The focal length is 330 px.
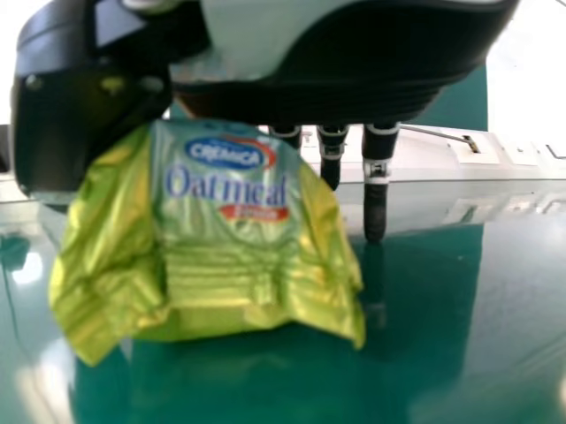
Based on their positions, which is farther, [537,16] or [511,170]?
[537,16]

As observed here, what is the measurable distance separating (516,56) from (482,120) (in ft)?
0.75

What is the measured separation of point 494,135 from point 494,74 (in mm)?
172

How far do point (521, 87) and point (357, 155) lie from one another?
0.55m

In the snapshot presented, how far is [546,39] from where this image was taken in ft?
2.26

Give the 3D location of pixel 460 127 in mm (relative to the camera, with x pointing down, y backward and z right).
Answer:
(-176, -631, 327)

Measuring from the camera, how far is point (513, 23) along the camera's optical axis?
64.8cm

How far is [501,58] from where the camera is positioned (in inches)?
25.64

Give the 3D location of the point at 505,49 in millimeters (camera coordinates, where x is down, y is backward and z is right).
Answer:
(-389, -651, 485)

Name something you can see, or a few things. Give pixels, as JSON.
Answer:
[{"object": "packet", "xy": [225, 256]}]

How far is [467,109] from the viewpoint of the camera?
0.63 meters

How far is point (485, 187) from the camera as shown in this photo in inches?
18.95

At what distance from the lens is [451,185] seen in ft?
1.59

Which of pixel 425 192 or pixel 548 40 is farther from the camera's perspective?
pixel 548 40

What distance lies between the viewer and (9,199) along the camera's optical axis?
0.35 m

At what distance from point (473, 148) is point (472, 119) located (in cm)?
13.2

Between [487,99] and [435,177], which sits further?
[487,99]

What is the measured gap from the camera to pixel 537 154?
0.59 metres
